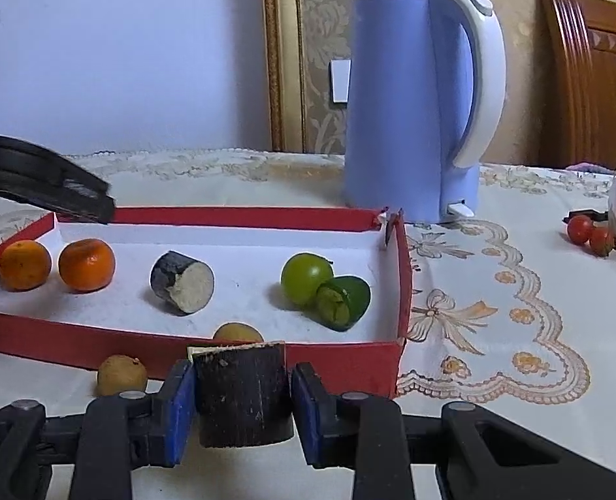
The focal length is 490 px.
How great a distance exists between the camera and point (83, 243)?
0.345 m

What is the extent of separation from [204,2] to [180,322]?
920mm

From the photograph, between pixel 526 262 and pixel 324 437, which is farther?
pixel 526 262

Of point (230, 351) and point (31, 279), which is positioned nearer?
point (230, 351)

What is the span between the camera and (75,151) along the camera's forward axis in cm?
109.0

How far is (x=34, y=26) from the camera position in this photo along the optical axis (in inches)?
38.06

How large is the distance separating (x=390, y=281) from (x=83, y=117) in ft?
3.265

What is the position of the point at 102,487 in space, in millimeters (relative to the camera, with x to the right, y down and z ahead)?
(-28, 34, 59)

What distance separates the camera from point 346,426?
95mm

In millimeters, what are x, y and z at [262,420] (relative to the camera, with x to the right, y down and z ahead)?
(-11, 45, 122)

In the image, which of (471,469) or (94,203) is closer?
(471,469)

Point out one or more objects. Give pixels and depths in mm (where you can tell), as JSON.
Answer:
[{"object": "blue kettle", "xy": [419, 102], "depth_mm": 441}, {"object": "brown fruit", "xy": [237, 331]}, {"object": "dark stub", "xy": [242, 390], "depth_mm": 122}, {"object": "lace tablecloth", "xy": [543, 343]}, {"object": "green fruit", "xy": [306, 279], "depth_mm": 315}]

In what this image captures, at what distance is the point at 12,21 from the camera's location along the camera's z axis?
0.954 metres

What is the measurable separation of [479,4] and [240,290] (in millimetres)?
313

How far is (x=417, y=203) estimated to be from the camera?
474 millimetres

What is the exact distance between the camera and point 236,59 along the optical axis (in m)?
1.041

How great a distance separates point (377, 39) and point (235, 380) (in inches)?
15.99

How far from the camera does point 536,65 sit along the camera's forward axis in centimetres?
101.9
